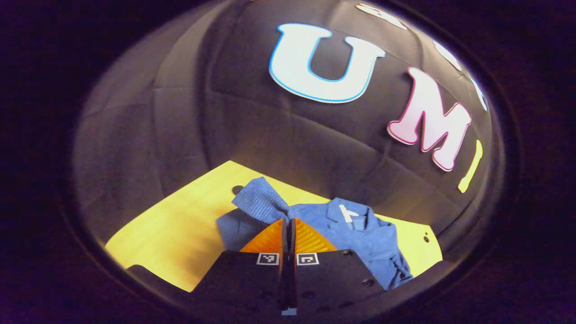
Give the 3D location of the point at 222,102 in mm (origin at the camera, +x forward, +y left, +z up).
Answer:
(494, 261, 290)

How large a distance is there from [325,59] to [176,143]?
733 mm

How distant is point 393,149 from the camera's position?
1.287 feet

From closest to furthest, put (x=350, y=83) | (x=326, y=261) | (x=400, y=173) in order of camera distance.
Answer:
(x=326, y=261) → (x=350, y=83) → (x=400, y=173)

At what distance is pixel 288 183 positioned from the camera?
581 mm

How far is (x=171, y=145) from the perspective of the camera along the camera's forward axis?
0.518 m

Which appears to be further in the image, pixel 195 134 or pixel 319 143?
pixel 195 134

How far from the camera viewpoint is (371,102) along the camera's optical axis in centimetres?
35.1

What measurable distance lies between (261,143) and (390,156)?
47.9 cm

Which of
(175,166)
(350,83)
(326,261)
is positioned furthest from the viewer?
(175,166)

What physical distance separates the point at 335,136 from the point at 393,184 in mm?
323

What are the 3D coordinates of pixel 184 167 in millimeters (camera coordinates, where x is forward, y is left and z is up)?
(619, 534, -14)

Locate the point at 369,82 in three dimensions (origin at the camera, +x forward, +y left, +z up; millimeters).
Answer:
(318, -260, 291)

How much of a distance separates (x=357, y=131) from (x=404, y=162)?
232mm

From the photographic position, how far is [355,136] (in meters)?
0.422

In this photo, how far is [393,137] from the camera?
0.356 m

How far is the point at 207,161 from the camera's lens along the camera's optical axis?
667 mm

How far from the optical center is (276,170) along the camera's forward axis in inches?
22.36

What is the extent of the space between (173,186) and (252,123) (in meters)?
0.586

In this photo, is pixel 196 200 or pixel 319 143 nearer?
pixel 196 200

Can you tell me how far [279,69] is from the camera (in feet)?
1.240

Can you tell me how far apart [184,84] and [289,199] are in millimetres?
726

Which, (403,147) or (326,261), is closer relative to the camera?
(326,261)
